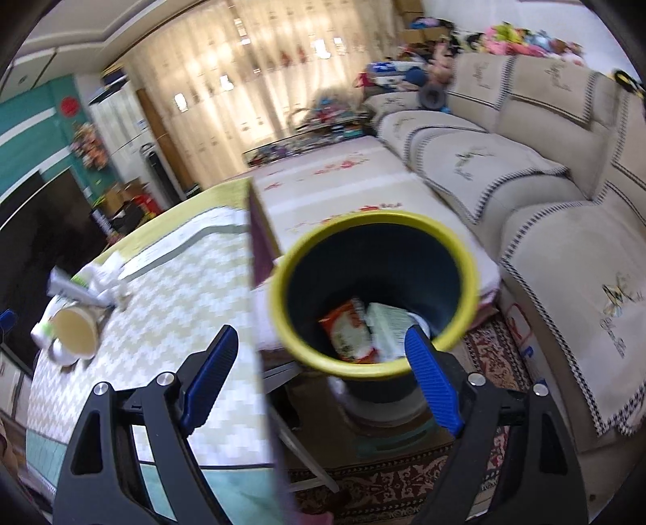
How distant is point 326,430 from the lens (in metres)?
0.680

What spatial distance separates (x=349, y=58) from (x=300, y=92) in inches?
25.65

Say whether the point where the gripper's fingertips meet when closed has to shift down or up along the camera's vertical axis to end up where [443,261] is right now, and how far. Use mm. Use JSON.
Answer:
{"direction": "up", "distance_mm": 41}

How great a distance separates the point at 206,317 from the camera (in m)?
0.208

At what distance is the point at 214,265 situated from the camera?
259mm

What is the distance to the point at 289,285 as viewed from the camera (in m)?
0.297

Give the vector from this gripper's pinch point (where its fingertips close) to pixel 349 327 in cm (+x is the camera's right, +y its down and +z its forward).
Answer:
(4.4, 6.1, 24.9)

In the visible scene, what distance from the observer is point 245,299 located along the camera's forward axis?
219mm

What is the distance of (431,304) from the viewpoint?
0.330m

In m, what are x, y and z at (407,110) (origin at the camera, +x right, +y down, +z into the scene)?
(0.647, -1.151, 1.514)

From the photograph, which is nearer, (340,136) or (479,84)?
(479,84)

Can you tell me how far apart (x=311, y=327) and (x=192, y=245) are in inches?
7.77

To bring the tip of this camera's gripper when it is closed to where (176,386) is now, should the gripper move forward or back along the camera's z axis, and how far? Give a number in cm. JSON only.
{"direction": "back", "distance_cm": 6.1}

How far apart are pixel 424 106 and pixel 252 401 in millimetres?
2027

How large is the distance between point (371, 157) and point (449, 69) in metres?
1.051

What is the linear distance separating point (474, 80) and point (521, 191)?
1150mm

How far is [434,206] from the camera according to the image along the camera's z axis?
107.3 cm

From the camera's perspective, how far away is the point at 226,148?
242.1 centimetres

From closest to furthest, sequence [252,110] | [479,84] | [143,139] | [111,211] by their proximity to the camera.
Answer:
[479,84] < [111,211] < [143,139] < [252,110]

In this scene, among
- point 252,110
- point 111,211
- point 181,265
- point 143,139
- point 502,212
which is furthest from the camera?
point 252,110

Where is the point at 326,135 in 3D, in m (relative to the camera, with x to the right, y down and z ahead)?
(0.057, -1.241, 2.161)

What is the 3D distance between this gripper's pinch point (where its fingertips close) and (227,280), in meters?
0.145

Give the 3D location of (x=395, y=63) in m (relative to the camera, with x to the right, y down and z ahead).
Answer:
(0.619, -1.664, 1.478)

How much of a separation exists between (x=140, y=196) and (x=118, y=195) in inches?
10.26

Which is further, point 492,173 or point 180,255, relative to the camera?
point 492,173

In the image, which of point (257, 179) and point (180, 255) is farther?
point (257, 179)

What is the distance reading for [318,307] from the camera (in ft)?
1.159
